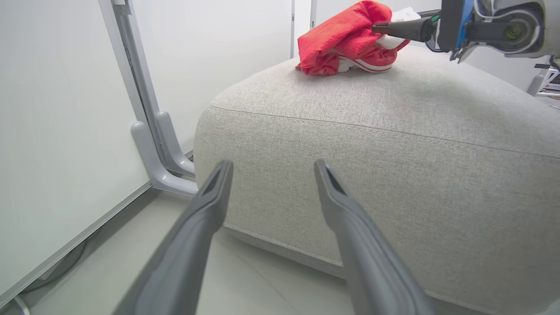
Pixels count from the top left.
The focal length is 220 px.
the spot at (452, 235) observed depth = 0.23 metres
the spot at (103, 233) distance to camera = 0.51 metres
camera distance difference the spot at (439, 78) vs the spot at (386, 154) = 0.07 metres
which farther the spot at (155, 128) vs the spot at (100, 183) = the spot at (155, 128)
the spot at (110, 209) depth value = 0.48 metres
